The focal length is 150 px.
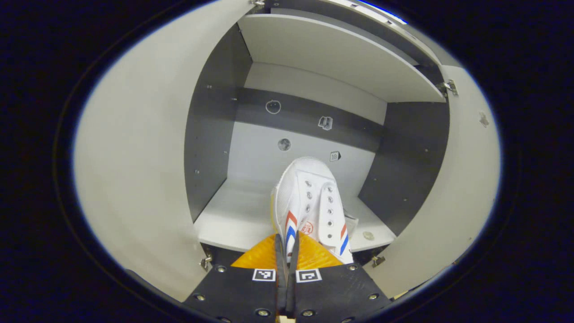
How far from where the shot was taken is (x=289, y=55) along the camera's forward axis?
0.692 feet
